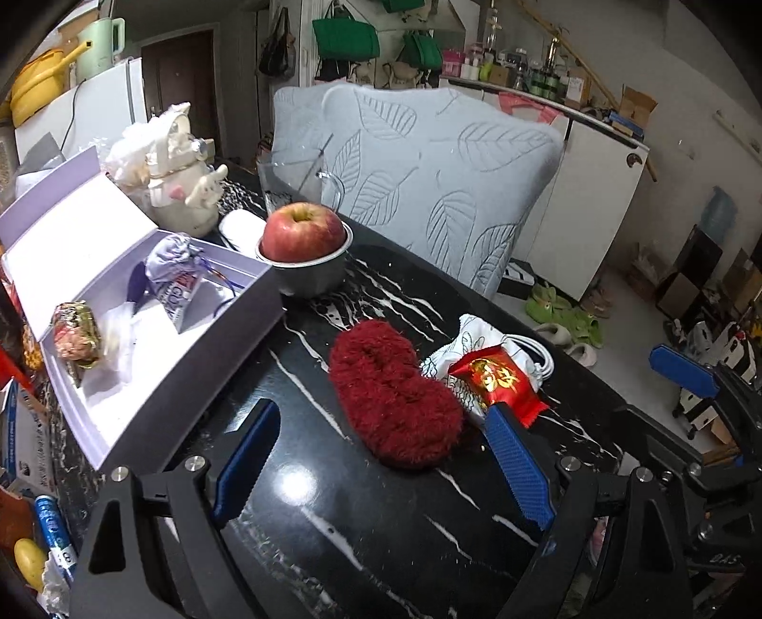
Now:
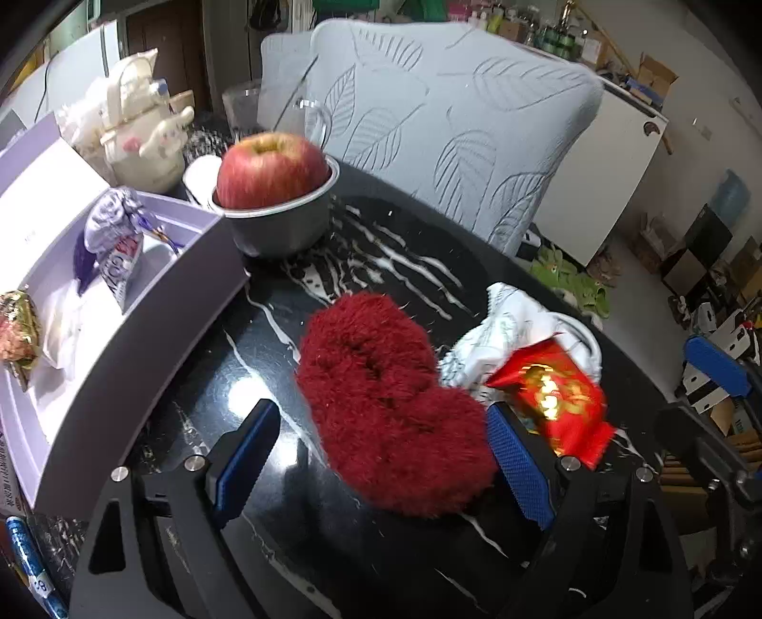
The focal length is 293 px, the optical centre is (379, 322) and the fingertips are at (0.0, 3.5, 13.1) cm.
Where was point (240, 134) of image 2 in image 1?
[271, 196]
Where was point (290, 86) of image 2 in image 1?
[310, 160]
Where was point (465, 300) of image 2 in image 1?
[444, 328]
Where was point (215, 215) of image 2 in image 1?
[265, 265]
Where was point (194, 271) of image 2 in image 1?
[251, 304]
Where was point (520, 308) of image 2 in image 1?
[477, 329]
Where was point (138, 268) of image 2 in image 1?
[195, 299]
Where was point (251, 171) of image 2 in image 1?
[293, 234]
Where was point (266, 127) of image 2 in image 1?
[293, 192]
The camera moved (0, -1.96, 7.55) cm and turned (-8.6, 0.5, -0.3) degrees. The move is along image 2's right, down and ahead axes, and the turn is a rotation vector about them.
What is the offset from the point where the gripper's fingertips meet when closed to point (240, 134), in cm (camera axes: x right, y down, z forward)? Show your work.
In image 1: (271, 196)
Lens distortion: too large to triangulate
Estimated depth ~ 21.4 cm
Right of the camera ~ -13.3 cm
Down from the camera ~ -18.0 cm
Offset = (right, down, depth) - fingertips = (-13.3, -18.0, 21.4) - (0.0, 3.5, 13.1) = (-13.3, -21.5, 8.3) cm
Would the fingertips close on that exact spot? no
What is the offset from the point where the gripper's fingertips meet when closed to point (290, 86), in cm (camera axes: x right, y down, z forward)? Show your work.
In image 1: (310, 160)
Lens distortion: too large to triangulate
Estimated depth ~ 19.2 cm
Right of the camera ~ -8.1 cm
Down from the camera ~ -21.3 cm
Offset = (right, down, depth) - fingertips = (-8.1, -21.3, 19.2) - (0.0, 3.5, 13.1) = (-8.1, -24.8, 6.1) cm
Would the fingertips close on that exact spot? no
